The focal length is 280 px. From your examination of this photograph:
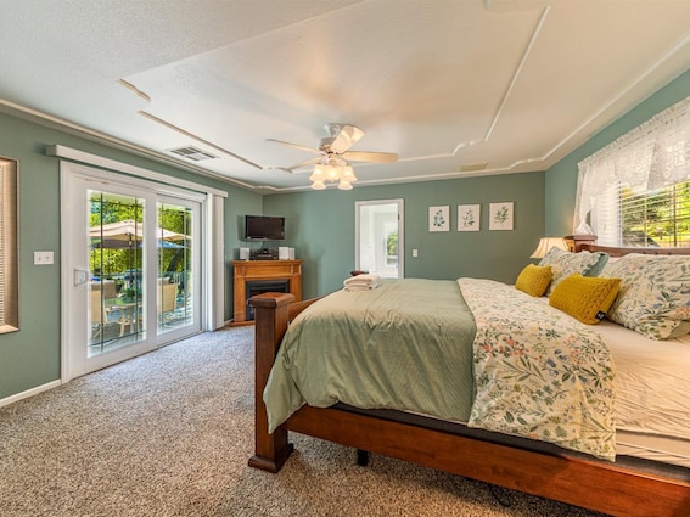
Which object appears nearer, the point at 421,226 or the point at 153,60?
the point at 153,60

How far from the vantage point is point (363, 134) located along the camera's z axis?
2643 millimetres

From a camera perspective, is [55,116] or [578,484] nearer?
[578,484]

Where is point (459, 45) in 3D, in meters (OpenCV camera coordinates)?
(0.64, -1.20, 1.61)

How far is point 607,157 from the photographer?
259 cm

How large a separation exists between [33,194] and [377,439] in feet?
10.8

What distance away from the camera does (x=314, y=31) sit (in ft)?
4.84

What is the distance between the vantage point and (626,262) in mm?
1684

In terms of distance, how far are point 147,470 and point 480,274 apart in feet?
14.4

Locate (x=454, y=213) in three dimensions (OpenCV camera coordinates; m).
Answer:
(1.70, -0.71, 4.47)

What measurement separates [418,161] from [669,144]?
2160 millimetres

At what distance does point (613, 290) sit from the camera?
58.8 inches

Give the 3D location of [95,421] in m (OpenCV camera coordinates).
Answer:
(-1.77, 1.16, 1.92)

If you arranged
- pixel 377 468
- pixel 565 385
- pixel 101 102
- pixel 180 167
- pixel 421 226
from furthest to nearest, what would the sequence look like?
pixel 421 226
pixel 180 167
pixel 101 102
pixel 377 468
pixel 565 385

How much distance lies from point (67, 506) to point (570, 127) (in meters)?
4.43

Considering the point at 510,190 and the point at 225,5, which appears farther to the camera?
the point at 510,190

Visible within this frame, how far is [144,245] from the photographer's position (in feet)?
10.6

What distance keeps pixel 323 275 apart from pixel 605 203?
385cm

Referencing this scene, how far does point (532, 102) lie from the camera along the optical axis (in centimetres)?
226

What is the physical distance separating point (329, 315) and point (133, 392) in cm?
207

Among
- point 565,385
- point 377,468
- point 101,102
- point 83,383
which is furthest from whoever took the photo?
point 83,383

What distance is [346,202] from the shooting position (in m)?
4.96

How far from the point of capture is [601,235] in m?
2.85
